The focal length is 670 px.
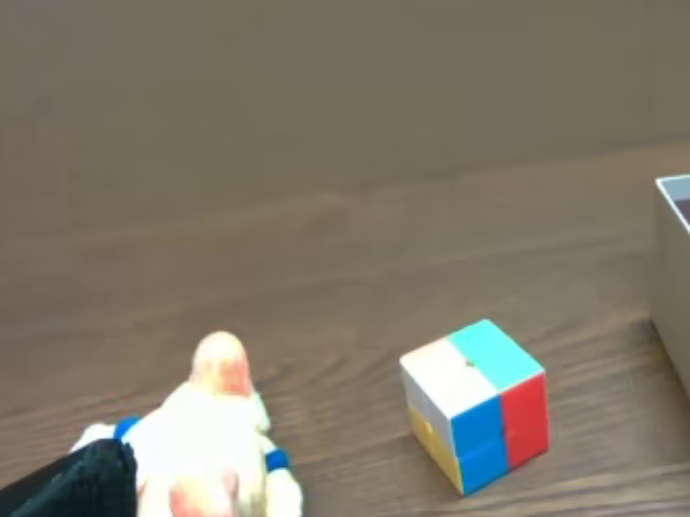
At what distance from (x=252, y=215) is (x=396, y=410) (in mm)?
290

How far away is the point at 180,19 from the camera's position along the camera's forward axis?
21.68 inches

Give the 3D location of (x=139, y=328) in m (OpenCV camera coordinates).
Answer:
(-0.134, 0.046, 0.476)

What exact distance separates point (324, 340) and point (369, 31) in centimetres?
27.1

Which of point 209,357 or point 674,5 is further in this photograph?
point 674,5

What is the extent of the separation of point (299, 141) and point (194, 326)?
0.678 ft

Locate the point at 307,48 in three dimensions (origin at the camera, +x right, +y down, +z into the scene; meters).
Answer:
(-0.029, -0.173, 0.558)

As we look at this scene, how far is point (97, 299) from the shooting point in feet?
1.712

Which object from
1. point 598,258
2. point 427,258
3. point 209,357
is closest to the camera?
point 209,357

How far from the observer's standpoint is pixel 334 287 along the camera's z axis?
18.50 inches

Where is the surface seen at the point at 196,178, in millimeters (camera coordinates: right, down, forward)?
(-127, -71, 618)

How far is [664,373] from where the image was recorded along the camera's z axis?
12.99 inches

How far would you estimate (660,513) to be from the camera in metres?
0.264

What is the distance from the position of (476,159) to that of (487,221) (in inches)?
4.31

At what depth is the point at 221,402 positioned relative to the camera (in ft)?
1.024

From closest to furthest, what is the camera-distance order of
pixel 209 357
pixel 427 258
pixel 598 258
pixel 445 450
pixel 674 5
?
pixel 445 450, pixel 209 357, pixel 598 258, pixel 427 258, pixel 674 5

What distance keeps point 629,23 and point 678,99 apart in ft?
0.290

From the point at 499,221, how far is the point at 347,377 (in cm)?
19.4

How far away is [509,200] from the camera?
530 millimetres

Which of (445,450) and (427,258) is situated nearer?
(445,450)

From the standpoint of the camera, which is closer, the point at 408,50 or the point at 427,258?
the point at 427,258

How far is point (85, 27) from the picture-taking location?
1.828 feet

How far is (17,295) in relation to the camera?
554 mm
